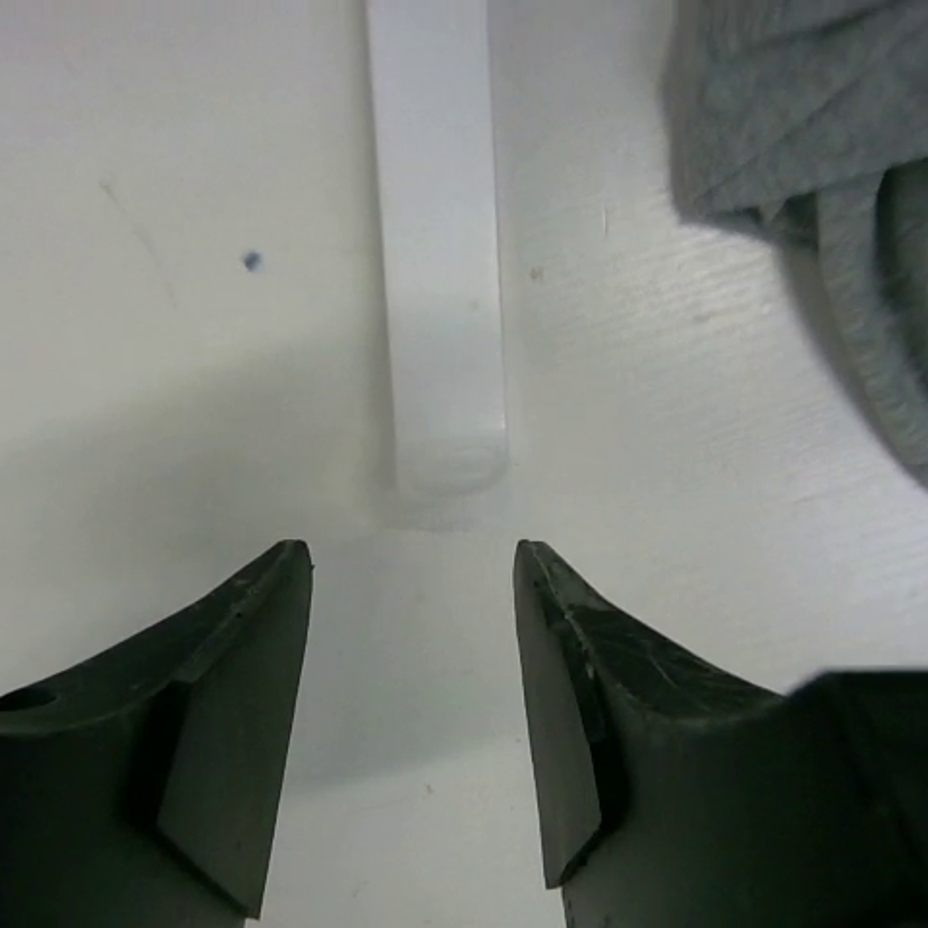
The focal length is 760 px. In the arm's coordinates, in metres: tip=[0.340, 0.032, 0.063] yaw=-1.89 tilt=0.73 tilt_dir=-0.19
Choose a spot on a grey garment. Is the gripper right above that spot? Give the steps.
Grey garment: pixel (870, 134)
Spot straight below the gripper: (443, 493)
Gap right in the image ≈ 0.096 m
Gap up in the image ≈ 0.085 m
Image right, in the arm's axes = (cos(yaw), sin(yaw)) = (cos(-1.89), sin(-1.89)) = (-0.314, -0.949)
Image up, in the arm's axes = (-sin(yaw), cos(yaw)) = (0.949, -0.314)
Move = gap right * image right + gap up * image up = 0.096 * (-0.314, -0.949) + 0.085 * (0.949, -0.314) = (0.051, -0.118) m
New position = tip + move = (0.340, 0.032) + (0.051, -0.118) = (0.391, -0.086) m
Length of the move = sqrt(0.051^2 + (-0.118)^2) = 0.129 m
Lined up (within 0.02 m)? 0.129 >= 0.02, so no
